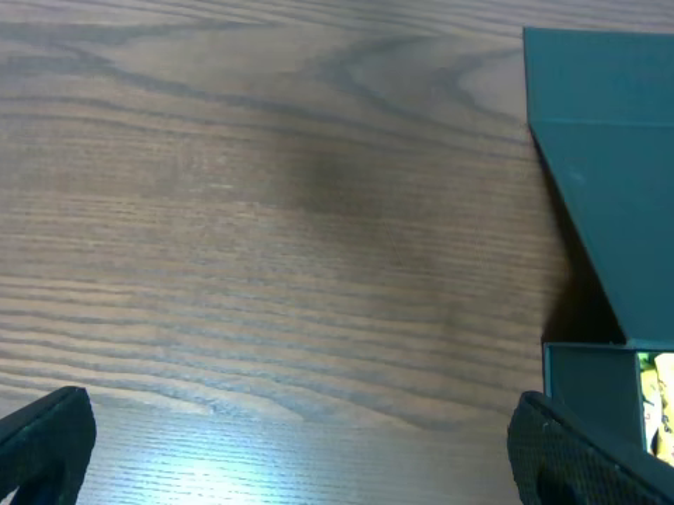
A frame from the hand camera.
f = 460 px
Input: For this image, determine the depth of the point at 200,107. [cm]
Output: 33.0
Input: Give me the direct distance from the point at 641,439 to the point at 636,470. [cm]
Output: 21.3
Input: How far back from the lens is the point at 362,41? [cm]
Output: 35.1
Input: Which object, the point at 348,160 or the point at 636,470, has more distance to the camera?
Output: point at 348,160
